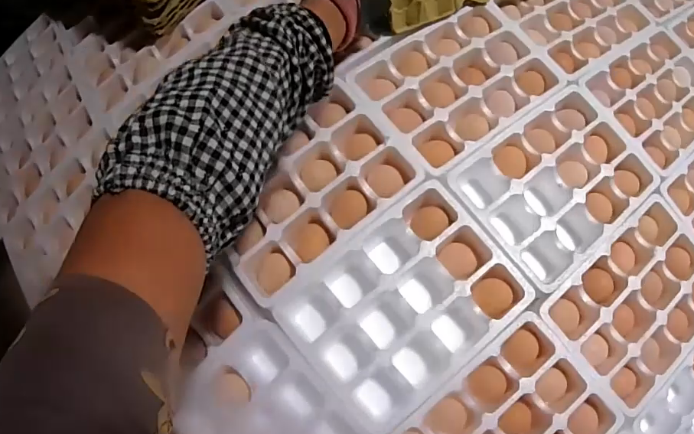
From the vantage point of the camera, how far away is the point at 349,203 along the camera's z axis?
563 millimetres

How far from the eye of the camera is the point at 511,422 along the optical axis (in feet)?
1.530

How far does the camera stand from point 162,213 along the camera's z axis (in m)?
0.218

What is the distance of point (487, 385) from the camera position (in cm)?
48.1

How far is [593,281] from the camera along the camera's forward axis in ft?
1.629

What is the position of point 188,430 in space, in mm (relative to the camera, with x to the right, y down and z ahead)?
(-195, 230, 476)

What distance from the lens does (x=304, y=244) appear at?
1.802 ft

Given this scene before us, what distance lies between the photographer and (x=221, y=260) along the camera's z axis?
1.795ft

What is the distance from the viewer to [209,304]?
51.9cm

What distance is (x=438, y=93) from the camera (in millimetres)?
591
